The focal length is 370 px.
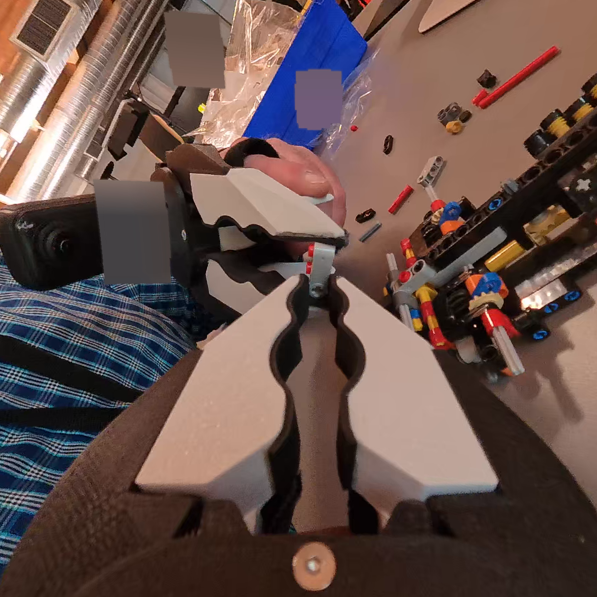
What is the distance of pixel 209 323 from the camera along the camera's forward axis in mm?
445

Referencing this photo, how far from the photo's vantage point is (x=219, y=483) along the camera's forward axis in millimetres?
63

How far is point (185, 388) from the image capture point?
0.083 metres

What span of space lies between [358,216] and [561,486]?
282mm

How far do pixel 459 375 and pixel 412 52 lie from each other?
45.2 cm

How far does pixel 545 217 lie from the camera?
144mm

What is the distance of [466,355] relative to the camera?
143mm

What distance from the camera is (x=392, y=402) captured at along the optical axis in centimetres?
7.7

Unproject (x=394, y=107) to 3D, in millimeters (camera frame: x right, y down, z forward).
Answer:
(101, -198, 383)

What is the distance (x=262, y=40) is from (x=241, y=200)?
578mm

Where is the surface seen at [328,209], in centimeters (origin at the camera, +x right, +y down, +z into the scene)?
(2.0, -5.6, 23.2)

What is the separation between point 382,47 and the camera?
52.7cm

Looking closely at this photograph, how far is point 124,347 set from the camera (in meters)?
0.299

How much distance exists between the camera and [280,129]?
0.561 m

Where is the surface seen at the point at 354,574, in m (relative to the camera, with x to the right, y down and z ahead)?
(0.008, 0.037, 0.047)

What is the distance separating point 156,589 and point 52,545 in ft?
0.068
